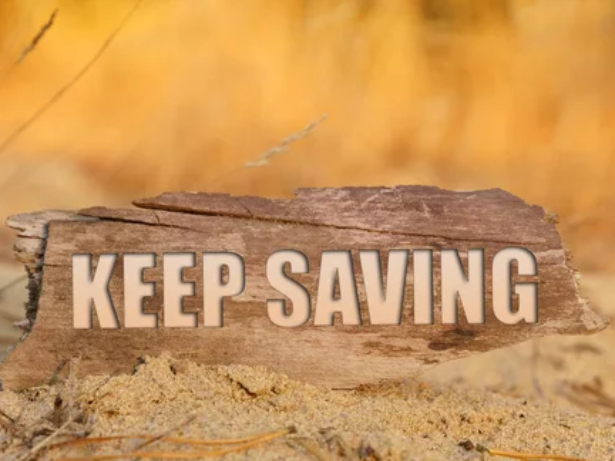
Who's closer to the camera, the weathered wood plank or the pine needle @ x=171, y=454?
The pine needle
